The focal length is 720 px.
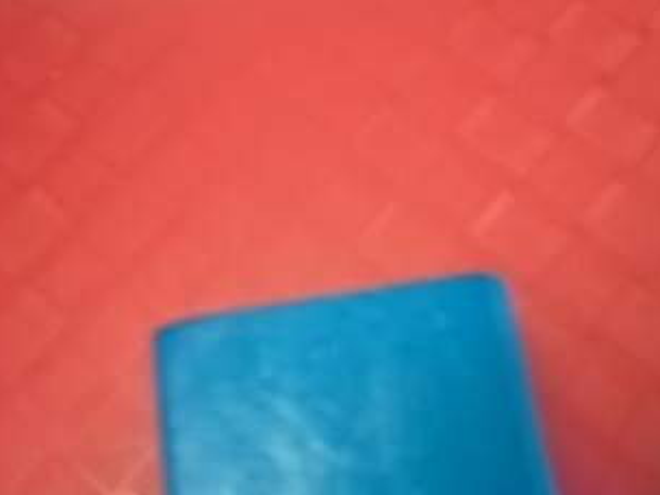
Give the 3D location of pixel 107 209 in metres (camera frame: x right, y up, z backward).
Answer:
(-0.025, 0.004, -0.084)

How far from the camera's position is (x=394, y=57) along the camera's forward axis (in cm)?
8.6

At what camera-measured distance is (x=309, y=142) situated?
8.3 centimetres

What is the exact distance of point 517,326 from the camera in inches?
2.86

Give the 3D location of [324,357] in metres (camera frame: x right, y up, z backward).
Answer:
(-0.001, -0.009, -0.058)

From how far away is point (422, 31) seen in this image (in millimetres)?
86

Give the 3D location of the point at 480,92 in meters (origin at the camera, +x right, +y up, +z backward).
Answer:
(0.017, 0.018, -0.083)

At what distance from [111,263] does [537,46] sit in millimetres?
54

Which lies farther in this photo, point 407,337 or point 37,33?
point 37,33

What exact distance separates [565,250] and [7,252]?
0.06m

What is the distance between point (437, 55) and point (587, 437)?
46 mm

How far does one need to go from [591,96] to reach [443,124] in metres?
0.02

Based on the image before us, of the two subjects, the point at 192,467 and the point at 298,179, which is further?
the point at 298,179

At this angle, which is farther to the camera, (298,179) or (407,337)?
(298,179)

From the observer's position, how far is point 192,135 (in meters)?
0.09

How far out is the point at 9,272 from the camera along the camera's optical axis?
3.25 inches

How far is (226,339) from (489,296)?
0.02 m

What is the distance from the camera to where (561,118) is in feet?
0.26

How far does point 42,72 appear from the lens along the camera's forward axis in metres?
0.09

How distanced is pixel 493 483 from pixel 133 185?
5.3cm

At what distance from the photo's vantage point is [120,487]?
7.3 centimetres
